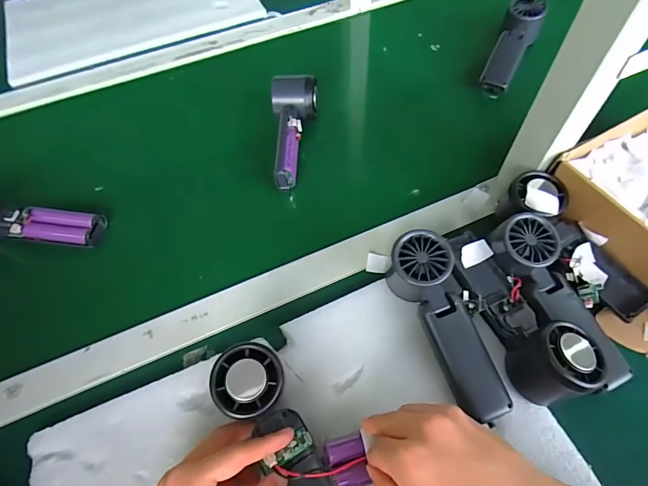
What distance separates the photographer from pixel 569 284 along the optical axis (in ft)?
1.16

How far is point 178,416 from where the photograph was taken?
0.34 metres

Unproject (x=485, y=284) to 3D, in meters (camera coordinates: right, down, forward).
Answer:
(0.152, 0.040, 0.362)

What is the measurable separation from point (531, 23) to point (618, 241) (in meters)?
0.36

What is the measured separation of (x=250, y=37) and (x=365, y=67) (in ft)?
0.76

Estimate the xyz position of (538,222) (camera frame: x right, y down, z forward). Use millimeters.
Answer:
(198, -19, 355)

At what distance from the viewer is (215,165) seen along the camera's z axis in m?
0.74

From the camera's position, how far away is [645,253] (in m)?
0.34

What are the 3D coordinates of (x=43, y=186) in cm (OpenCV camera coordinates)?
(-41.0, -8.3, 58.2)

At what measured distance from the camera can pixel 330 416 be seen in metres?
0.33

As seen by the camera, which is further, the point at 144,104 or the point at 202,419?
the point at 144,104

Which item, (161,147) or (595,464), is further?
(161,147)

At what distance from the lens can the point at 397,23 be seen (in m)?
0.70

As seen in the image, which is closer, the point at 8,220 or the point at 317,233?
the point at 8,220

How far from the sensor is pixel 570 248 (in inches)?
14.92

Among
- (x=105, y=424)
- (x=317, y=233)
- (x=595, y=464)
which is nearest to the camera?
(x=595, y=464)

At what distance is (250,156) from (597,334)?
2.045 feet

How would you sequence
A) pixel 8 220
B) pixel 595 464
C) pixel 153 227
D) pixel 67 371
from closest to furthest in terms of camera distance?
pixel 595 464 < pixel 67 371 < pixel 8 220 < pixel 153 227

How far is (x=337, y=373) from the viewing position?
0.35m

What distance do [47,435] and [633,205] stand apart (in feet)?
1.87

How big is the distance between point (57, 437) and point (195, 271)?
1.509ft

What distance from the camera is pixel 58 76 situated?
619 mm

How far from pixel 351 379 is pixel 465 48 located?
63.6 cm
